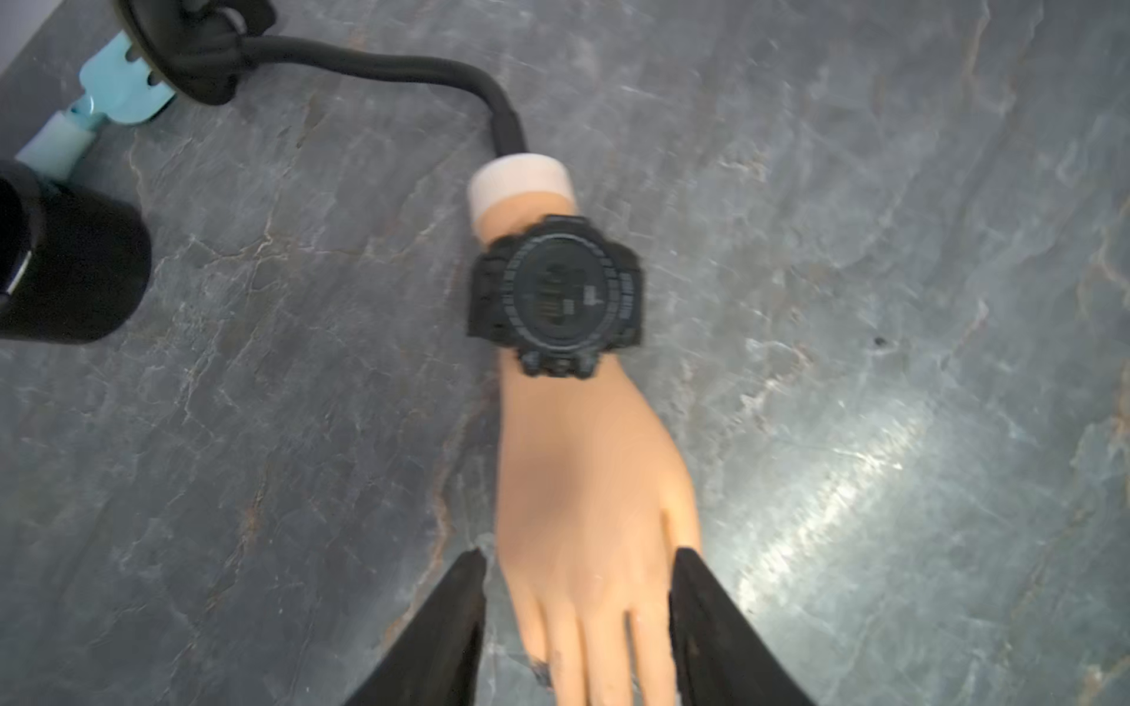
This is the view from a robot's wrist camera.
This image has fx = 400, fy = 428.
The real width of the small all-black wristwatch is roughly 6.1 cm.
The scene depth at the small all-black wristwatch is 13.4 cm.
